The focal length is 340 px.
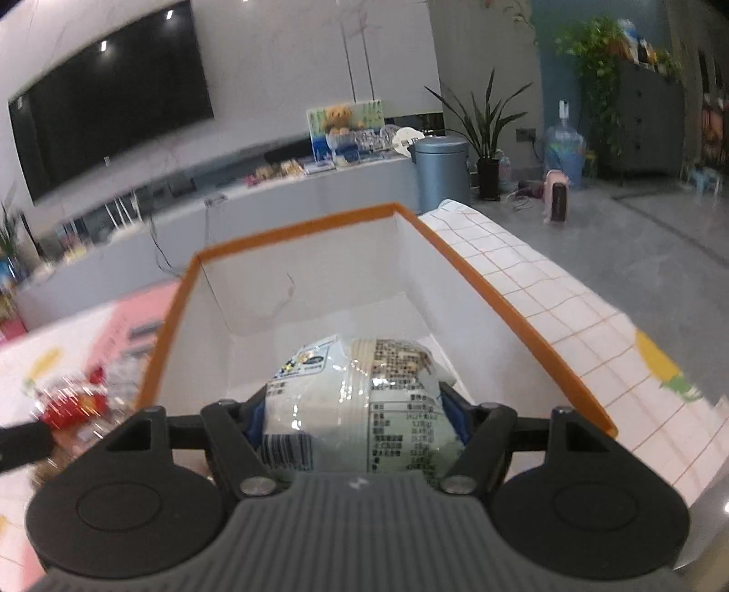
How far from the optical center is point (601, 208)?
1490 mm

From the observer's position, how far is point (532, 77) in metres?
1.553

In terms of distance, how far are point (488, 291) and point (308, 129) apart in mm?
1630

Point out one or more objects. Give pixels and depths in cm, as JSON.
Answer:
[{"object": "box", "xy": [510, 313], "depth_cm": 17.1}, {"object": "white snack bag", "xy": [359, 401], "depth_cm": 8.7}]

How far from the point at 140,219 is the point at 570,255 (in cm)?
199.1

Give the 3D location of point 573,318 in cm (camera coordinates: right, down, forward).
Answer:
(23.3, 1.3, 32.3)

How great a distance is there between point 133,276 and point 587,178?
2894mm

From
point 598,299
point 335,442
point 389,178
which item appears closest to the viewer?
point 335,442

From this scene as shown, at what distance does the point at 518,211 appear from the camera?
5.029 ft

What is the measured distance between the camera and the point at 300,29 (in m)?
1.220

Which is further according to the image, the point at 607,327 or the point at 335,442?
the point at 607,327

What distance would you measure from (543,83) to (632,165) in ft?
2.930

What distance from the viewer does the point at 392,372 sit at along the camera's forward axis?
0.308 feet

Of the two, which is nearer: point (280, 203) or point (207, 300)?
point (207, 300)

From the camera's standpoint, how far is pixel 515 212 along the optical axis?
1527 millimetres

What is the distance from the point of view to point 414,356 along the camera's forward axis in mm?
101

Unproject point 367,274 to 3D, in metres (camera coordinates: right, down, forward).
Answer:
(0.007, -0.034, 0.364)

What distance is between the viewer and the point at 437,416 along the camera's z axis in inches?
3.47
